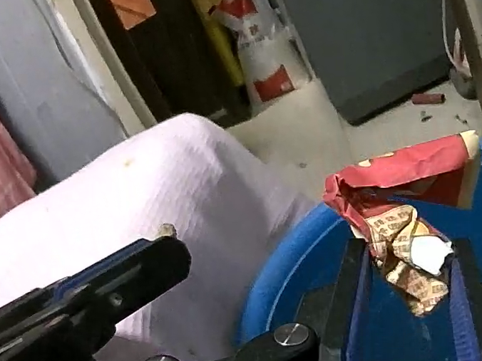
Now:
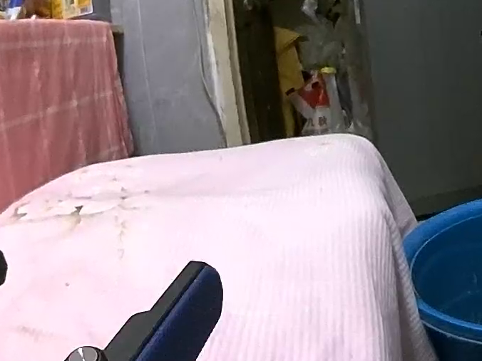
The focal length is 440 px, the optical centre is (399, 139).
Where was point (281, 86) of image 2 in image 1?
[200, 8]
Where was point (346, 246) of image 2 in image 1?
out of view
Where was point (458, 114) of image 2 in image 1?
out of view
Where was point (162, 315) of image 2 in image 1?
on the gripper
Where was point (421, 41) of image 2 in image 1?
out of view
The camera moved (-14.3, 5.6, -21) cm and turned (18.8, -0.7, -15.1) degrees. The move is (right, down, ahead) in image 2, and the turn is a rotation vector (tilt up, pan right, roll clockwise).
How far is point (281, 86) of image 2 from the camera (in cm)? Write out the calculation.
Match in image 1: (200, 8)
Lens distortion: too large to triangulate
Estimated depth: about 181.9 cm
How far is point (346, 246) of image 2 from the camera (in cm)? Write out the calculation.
Match in image 1: out of view, so can't triangulate
Estimated depth: about 28.8 cm
